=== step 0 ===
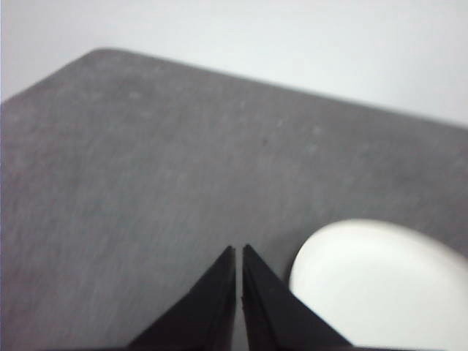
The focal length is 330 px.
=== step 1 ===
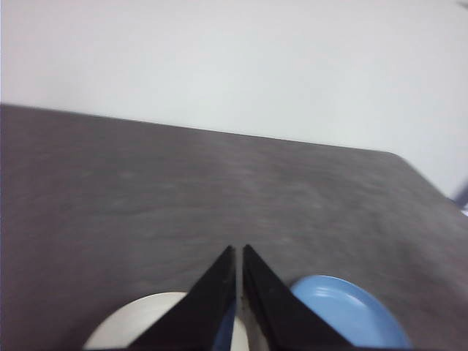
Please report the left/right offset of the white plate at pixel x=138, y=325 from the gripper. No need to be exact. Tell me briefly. Just about 12cm left.
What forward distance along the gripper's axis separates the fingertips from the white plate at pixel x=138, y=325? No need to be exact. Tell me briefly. About 21cm along the axis.
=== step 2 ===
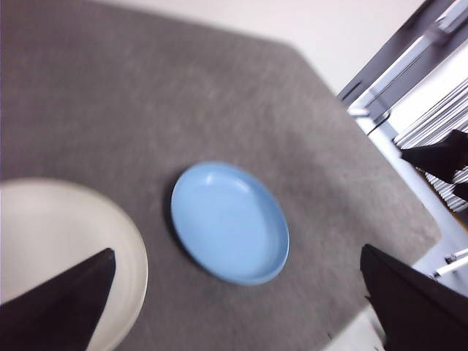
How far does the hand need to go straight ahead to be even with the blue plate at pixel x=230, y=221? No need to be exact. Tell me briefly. 35cm more.
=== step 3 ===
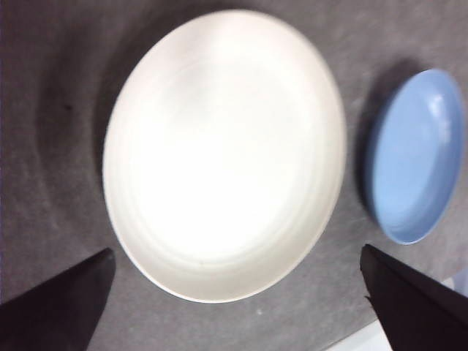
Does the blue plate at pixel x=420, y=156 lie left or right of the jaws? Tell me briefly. Hmm, right.
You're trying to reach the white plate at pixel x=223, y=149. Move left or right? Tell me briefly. Confirmed: left.
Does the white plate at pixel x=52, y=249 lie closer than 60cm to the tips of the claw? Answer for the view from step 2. yes
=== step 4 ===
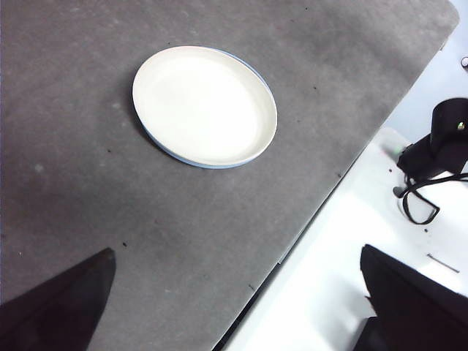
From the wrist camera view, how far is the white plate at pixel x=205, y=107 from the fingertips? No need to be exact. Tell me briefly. About 39cm straight-line.
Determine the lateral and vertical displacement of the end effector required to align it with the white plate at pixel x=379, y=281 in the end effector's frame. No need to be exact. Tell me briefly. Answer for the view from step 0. Adjust 13cm right and 13cm down.
